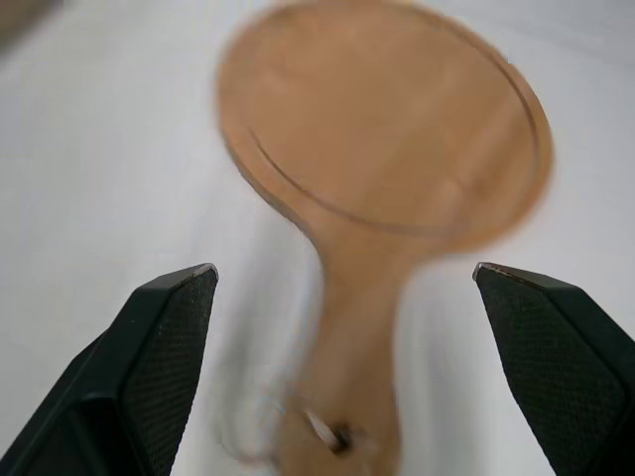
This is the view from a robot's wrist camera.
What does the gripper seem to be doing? Reaching toward an object below
How far is point 242,195 from me, looking through this camera in millimetres? 185 mm
What's the camera depth reading for the handle at 347,328 in millimetres? 162 mm
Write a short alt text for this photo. Open black gripper above a wooden paddle-shaped board
If I'm looking through this camera, how far away is point 341,150 in millimetres? 204 mm
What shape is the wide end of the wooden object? Round
How far do you reckon the handle at 347,328 is from point 565,171 in millimetres? 167 mm
